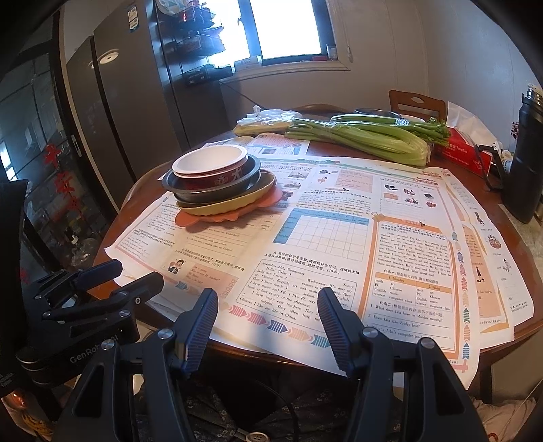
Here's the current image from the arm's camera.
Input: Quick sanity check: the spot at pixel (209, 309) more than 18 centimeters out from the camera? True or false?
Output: false
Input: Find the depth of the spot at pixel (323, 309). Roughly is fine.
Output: 11 centimeters
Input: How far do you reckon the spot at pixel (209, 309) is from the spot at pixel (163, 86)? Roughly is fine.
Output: 109 centimeters
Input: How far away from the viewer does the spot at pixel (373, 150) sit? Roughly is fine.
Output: 40 centimeters
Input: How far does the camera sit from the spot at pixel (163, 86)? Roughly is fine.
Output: 71 centimeters
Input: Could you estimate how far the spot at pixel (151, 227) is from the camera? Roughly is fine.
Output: 32 centimeters
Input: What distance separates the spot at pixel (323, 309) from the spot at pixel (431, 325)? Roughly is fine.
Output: 13 centimeters
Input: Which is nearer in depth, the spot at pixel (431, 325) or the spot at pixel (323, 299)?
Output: the spot at pixel (323, 299)
